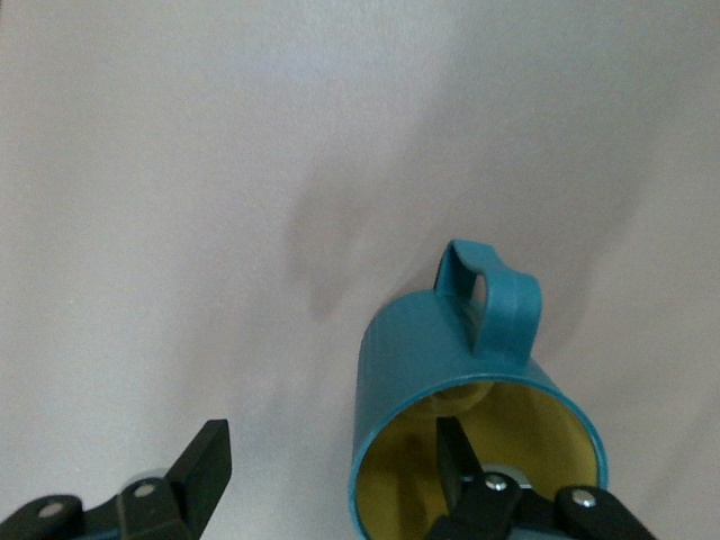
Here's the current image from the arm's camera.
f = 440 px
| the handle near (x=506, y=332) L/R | Right. |
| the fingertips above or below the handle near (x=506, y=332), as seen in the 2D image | Below. |
